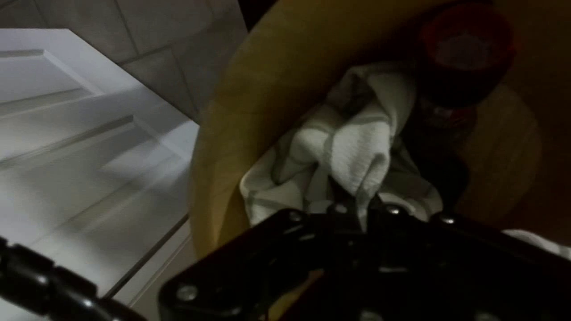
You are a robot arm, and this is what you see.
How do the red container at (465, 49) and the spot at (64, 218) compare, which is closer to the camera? The red container at (465, 49).
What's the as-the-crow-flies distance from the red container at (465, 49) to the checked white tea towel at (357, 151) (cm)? Roughly 6.6cm.
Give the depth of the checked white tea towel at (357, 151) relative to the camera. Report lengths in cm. Roughly 14.7cm.
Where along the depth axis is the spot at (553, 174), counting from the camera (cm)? Roughly 20.5cm.
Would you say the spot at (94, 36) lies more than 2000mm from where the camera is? No.
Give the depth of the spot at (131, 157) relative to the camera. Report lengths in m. Roughly 0.836m.
